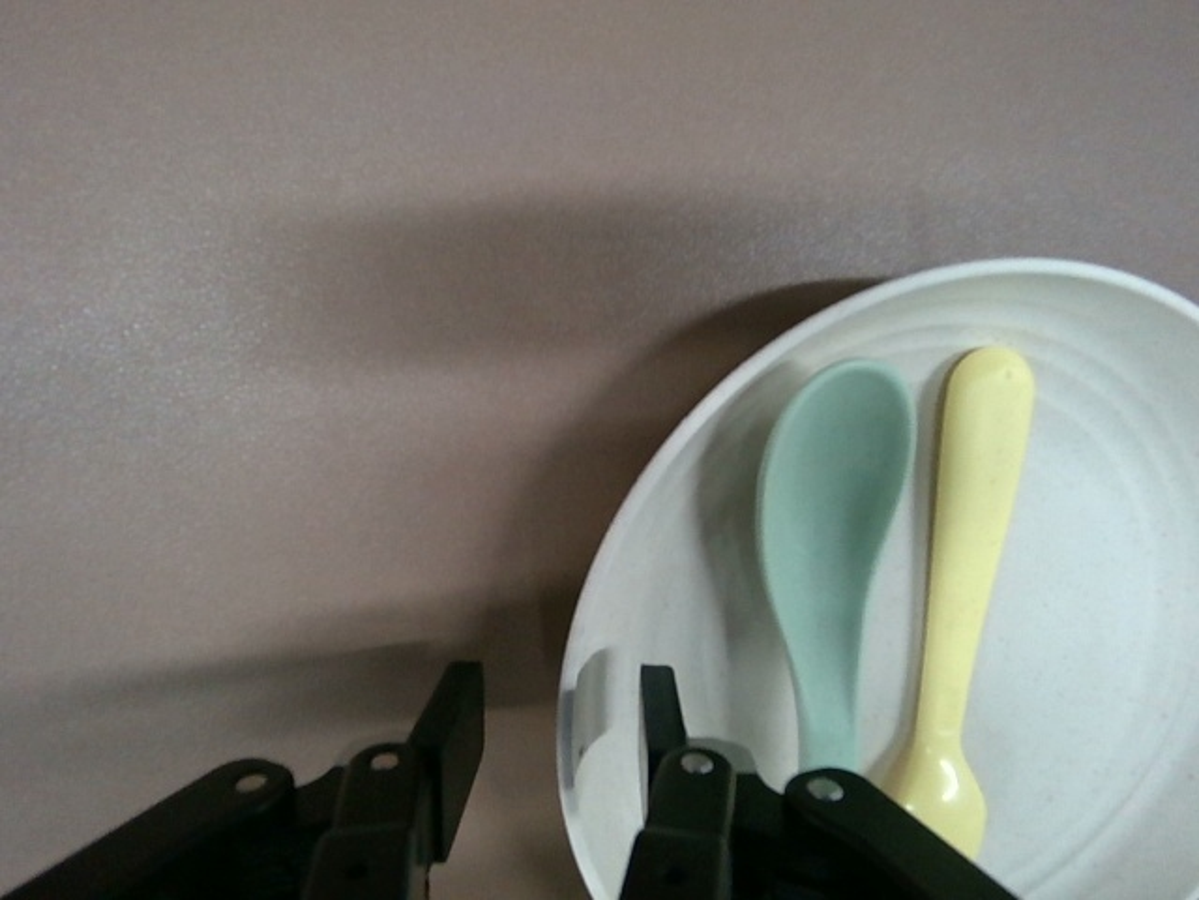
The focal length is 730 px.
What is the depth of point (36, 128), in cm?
13.3
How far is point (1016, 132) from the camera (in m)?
0.17
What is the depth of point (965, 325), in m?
0.17
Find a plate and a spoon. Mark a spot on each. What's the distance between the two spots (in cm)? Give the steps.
Plate: pixel (1083, 702), depth: about 20.5 cm
Spoon: pixel (838, 449), depth: about 16.4 cm
Difference across the image: about 11.0 cm
Depth difference = 20.5 - 16.4 = 4.1 cm
Total distance = sqrt(difference across the image^2 + depth difference^2) = sqrt(11.0^2 + 4.1^2) = 11.7 cm
